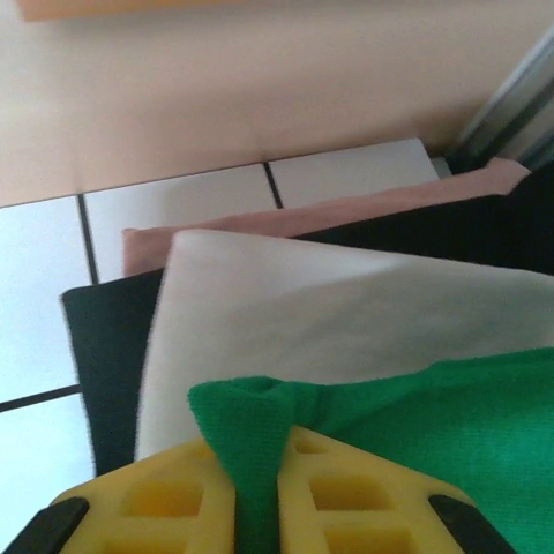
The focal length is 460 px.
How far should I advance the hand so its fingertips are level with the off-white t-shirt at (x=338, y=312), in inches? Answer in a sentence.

Moving straight along its axis, the tool tip reaches the level of the off-white t-shirt at (x=338, y=312) after 2.0 in.

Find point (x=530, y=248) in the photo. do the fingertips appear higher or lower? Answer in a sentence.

The fingertips are lower in the photo.

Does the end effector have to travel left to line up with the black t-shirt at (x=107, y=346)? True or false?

True

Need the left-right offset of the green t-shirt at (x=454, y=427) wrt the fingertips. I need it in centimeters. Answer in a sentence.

The lateral shift required before the jaws line up with the green t-shirt at (x=454, y=427) is 4.7 cm to the right.

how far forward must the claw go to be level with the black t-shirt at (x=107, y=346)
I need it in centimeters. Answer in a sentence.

Measured along the approach axis, the fingertips are short of the black t-shirt at (x=107, y=346) by 5.6 cm.

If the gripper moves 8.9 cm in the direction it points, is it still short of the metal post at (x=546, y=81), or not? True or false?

True

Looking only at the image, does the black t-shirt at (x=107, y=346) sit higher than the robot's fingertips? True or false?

True.

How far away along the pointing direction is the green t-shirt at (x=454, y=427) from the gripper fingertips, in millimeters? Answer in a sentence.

The along-axis distance from the fingertips to the green t-shirt at (x=454, y=427) works out to 13 mm.

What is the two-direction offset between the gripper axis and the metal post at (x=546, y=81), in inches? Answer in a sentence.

The alignment correction needed for the metal post at (x=546, y=81) in gripper coordinates is 5.6 in to the right and 2.4 in up.

